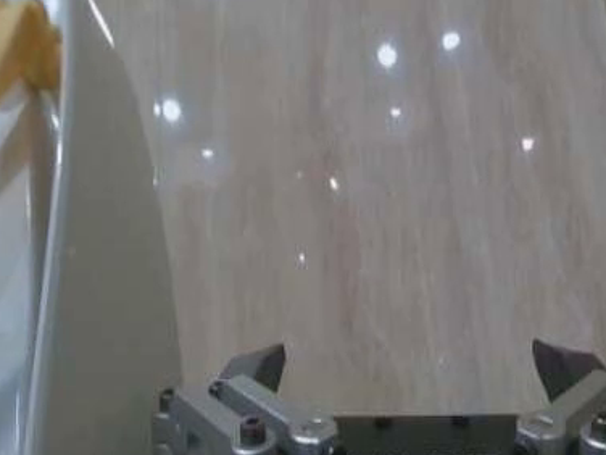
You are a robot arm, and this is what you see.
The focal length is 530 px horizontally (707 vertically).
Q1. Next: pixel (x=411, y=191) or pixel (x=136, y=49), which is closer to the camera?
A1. pixel (x=411, y=191)

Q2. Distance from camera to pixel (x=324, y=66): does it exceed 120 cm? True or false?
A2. false

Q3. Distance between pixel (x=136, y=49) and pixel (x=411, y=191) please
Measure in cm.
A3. 37 cm

